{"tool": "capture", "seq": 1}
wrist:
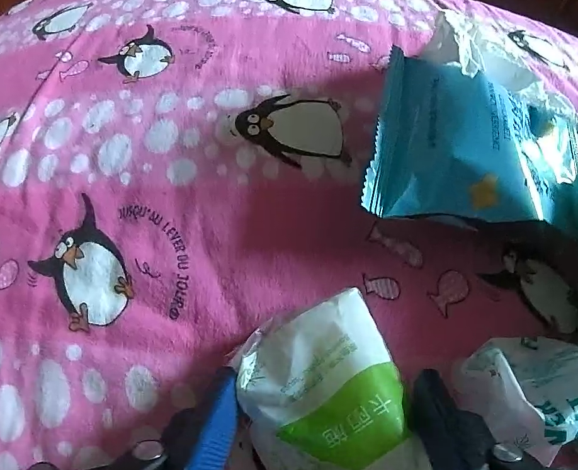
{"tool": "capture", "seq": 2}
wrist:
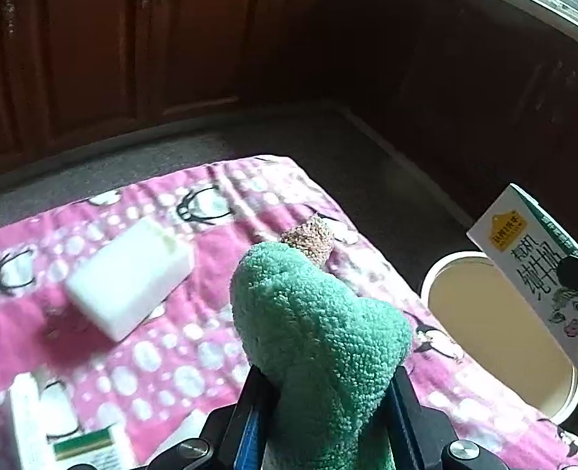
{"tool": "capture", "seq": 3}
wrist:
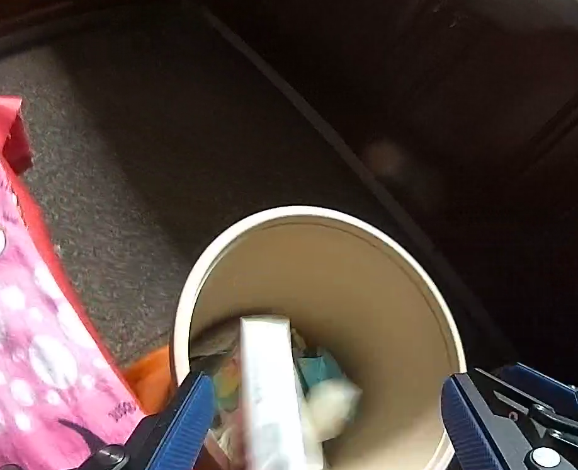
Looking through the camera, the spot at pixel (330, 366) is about 44.4 cm away.
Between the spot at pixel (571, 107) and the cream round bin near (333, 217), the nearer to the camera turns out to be the cream round bin near (333, 217).
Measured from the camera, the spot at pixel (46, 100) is 85.6 cm away.
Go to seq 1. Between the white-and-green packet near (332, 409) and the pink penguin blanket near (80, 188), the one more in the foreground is the white-and-green packet.
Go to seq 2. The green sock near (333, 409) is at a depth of 9.1 cm.
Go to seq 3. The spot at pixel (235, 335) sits 44.8 cm from the camera.
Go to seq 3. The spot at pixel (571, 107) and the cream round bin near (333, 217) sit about 63.6 cm from each other.
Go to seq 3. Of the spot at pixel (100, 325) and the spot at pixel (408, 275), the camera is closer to the spot at pixel (408, 275).
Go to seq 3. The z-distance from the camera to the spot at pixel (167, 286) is 75.3 cm.
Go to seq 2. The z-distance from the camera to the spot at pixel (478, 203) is 117.9 cm.
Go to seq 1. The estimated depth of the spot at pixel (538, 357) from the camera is 10.7 cm.
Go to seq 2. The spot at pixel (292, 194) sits 39.0 cm from the camera.
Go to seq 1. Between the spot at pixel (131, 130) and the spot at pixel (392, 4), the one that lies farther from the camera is the spot at pixel (392, 4).
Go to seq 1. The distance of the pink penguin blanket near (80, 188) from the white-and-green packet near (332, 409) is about 14.8 cm.
